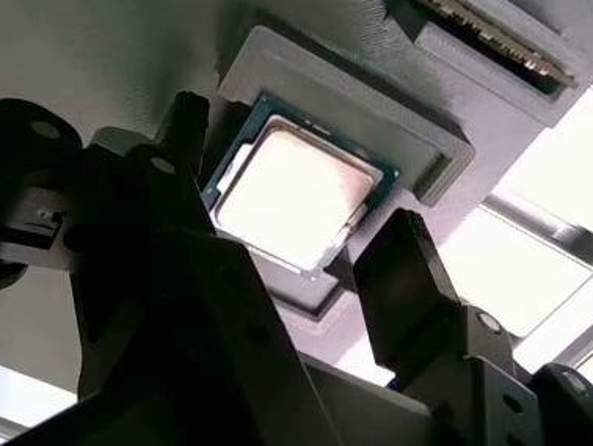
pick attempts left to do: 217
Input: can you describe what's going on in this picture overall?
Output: a black two-fingered gripper is reaching toward a square computer chip with a shiny metal top, sitting by a grey raised holder. another grey holder with a row of metallic contacts or parts is in the top right corner. the surface around them is grey, with bright white areas along the edges.
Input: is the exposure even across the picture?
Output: no, some areas are blown out to white while the gripper is very dark.
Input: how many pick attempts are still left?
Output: there are 217 pick attempts left.
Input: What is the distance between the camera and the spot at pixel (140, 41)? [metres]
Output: 0.137 m
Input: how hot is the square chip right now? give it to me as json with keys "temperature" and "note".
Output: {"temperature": null, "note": "can't tell the chip's temperature from a photo"}
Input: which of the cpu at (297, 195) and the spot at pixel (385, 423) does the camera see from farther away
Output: The cpu at (297, 195)
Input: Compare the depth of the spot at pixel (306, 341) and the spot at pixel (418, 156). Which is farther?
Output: The spot at pixel (306, 341)
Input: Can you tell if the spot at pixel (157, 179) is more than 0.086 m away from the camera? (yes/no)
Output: Yes
